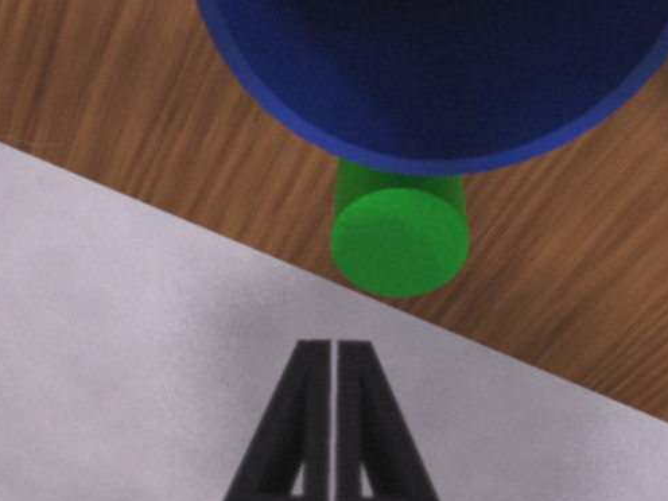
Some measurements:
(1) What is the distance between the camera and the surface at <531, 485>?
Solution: 365 mm
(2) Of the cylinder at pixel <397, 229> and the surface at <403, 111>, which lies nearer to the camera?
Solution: The surface at <403, 111>
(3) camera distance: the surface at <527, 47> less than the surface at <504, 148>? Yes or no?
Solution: No
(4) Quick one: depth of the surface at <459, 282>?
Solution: 292 mm
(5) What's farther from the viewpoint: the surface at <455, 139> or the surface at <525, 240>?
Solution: The surface at <525, 240>
